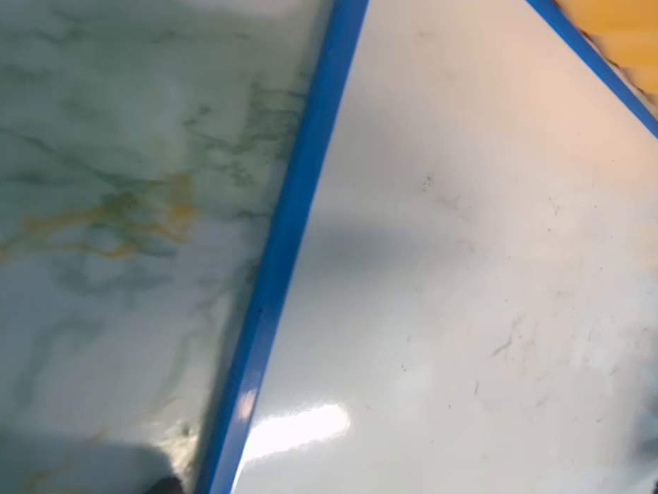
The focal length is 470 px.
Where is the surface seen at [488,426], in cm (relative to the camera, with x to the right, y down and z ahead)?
(5.9, 6.1, 16.5)

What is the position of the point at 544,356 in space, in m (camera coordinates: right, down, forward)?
(0.086, 0.041, 0.177)

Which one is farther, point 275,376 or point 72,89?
point 275,376

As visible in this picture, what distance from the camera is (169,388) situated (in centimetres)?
10.2

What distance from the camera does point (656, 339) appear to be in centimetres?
24.2

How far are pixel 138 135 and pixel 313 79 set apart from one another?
38 mm

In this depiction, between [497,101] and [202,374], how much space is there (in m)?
0.107

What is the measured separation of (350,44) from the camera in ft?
0.352

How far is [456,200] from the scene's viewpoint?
136 millimetres

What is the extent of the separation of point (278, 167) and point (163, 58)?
28 millimetres

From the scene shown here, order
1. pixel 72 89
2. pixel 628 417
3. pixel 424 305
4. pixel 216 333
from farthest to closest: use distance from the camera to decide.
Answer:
1. pixel 628 417
2. pixel 424 305
3. pixel 216 333
4. pixel 72 89

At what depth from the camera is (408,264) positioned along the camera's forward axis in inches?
5.12

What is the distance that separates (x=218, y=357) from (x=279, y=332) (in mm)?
14

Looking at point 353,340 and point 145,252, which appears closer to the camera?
point 145,252

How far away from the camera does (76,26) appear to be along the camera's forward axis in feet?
0.274

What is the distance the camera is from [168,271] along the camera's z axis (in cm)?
9.8

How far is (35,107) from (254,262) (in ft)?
0.148

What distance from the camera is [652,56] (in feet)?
0.472

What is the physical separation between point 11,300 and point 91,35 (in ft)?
0.138

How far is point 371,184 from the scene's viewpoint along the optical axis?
118mm

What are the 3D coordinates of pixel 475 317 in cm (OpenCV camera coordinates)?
(4.9, 2.2, 15.0)

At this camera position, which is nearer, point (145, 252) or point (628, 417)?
point (145, 252)

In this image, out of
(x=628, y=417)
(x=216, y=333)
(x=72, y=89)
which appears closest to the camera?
(x=72, y=89)
